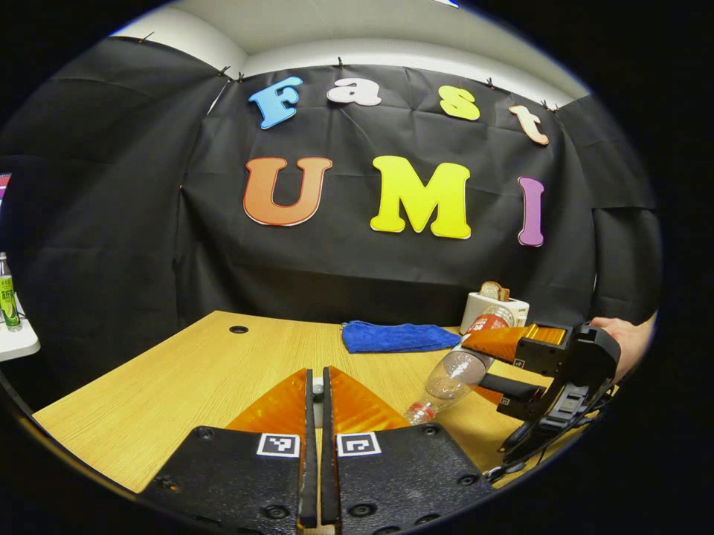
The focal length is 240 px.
The depth of the spot at column 380, row 370 is 428 millimeters.
The distance between the lens and the spot at column 218, row 295 is 668 millimeters.
The range from the camera to the spot at column 428, row 348 is 544 millimeters.
The distance from the spot at column 295, row 94 to the spot at column 407, row 408 is 1162 millimeters.
The spot at column 126, row 287 sits 421 millimeters from the camera.
Along the camera's viewing axis, the spot at column 295, row 94 is 685 millimeters out.
